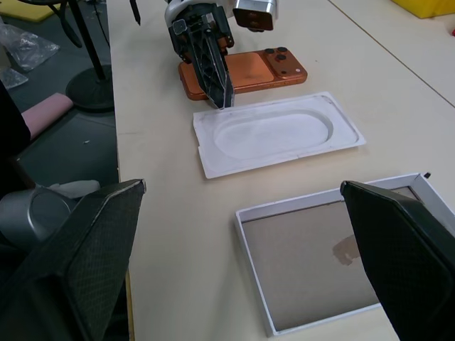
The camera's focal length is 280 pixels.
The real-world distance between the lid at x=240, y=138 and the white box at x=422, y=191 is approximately 179 mm.
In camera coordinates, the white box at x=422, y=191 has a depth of 252 mm.
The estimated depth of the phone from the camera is 370 mm.
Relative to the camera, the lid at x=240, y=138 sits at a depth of 304 mm.
